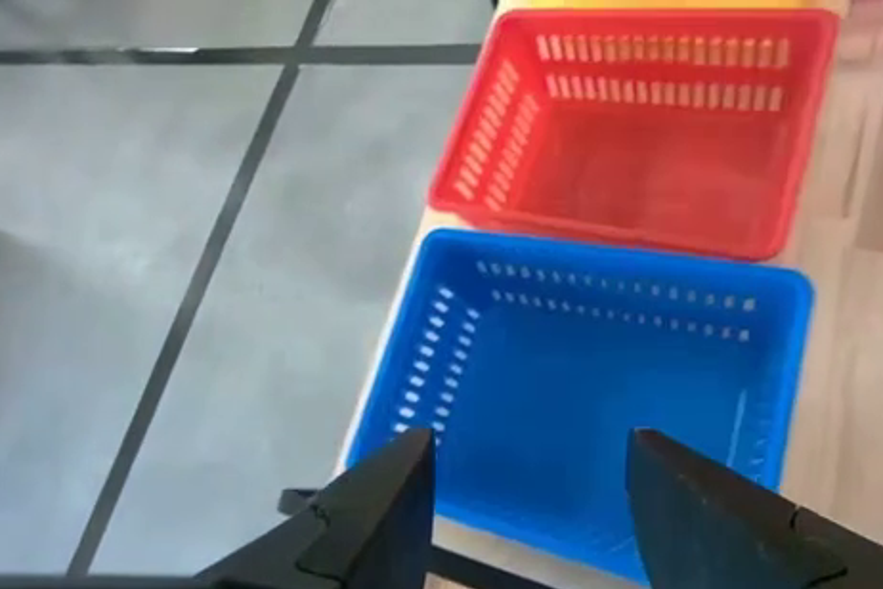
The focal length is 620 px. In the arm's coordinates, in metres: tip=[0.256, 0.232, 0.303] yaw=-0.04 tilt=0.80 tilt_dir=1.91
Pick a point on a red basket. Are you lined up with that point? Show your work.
Red basket: pixel (631, 136)
Going straight down, the gripper lands at: (688, 557)
Gap right in the image: about 0.007 m (measured in the arm's xy plane; from this camera angle, the point appears left of the landing spot)
Gap up in the image: about 0.204 m
Image right, in the arm's axes = (cos(yaw), sin(yaw)) = (cos(-0.04), sin(-0.04)) = (0.999, -0.040)
Image up, in the arm's axes = (-sin(yaw), cos(yaw)) = (0.040, 0.999)
Move = gap right * image right + gap up * image up = 0.007 * (0.999, -0.040) + 0.204 * (0.040, 0.999) = (0.015, 0.204) m
Target = tip + move = (0.256, 0.232) + (0.015, 0.204) = (0.271, 0.436) m
Distance to move = sqrt(0.015^2 + 0.204^2) = 0.205 m
Lined up (within 0.02 m)? 0.205 >= 0.02, so no
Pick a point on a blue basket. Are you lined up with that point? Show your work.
Blue basket: pixel (568, 343)
Going straight down, the gripper lands at: (688, 557)
Gap right in the image: about -0.033 m
Gap up in the image: about 0.090 m
Image right, in the arm's axes = (cos(yaw), sin(yaw)) = (cos(-0.04), sin(-0.04)) = (0.999, -0.040)
Image up, in the arm's axes = (-sin(yaw), cos(yaw)) = (0.040, 0.999)
Move = gap right * image right + gap up * image up = -0.033 * (0.999, -0.040) + 0.090 * (0.040, 0.999) = (-0.029, 0.091) m
Target = tip + move = (0.256, 0.232) + (-0.029, 0.091) = (0.227, 0.323) m
Distance to move = sqrt((-0.029)^2 + 0.091^2) = 0.096 m
Lined up (within 0.02 m)? 0.096 >= 0.02, so no
